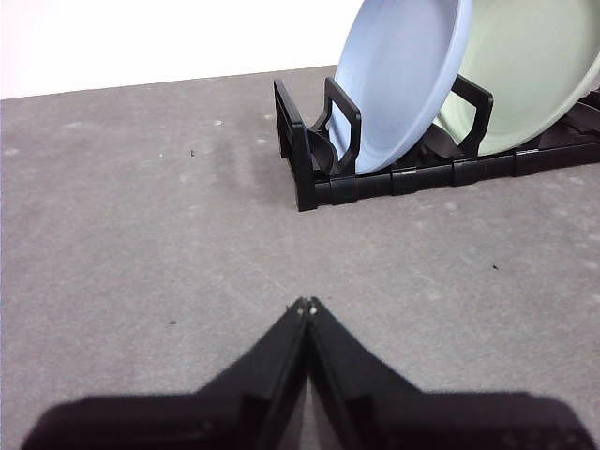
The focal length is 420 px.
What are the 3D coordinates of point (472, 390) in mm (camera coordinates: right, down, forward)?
(85, 85, 220)

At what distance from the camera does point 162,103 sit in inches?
23.37

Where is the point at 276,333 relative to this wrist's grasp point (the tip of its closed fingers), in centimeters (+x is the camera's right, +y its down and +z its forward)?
(-0.8, -0.1, -2.9)

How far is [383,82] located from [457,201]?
0.438 feet

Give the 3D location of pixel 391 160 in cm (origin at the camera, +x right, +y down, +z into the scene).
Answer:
(6.9, -5.3, 34.7)

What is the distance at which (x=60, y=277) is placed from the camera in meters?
0.307

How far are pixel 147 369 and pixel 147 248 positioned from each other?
114 mm

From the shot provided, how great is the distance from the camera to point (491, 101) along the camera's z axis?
1.148 ft

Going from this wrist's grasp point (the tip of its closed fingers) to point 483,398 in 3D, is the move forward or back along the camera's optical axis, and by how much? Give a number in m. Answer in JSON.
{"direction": "back", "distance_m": 0.077}

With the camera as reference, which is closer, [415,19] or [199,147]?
[415,19]

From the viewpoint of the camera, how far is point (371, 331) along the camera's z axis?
0.834 feet

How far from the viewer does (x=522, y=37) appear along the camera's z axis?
391 mm

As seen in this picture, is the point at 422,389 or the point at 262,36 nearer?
the point at 422,389

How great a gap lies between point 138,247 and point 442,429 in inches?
12.41

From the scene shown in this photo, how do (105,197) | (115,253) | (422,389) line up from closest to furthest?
(422,389)
(115,253)
(105,197)

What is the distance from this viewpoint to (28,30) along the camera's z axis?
1.986ft

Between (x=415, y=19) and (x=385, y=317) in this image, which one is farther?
(x=415, y=19)

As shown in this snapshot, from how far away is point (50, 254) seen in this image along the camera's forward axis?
32.8cm

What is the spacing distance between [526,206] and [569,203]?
35 millimetres

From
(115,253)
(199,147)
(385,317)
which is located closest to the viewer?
(385,317)

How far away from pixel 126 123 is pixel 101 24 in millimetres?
194

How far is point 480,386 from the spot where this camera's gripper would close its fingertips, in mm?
138

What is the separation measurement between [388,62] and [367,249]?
195 millimetres

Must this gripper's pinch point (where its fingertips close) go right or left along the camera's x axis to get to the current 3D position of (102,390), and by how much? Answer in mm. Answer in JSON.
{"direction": "left", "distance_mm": 110}

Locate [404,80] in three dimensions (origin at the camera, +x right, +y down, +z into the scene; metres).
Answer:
(0.084, -0.127, 0.371)

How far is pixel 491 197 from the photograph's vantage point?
36.4 centimetres

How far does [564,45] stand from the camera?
35.2 cm
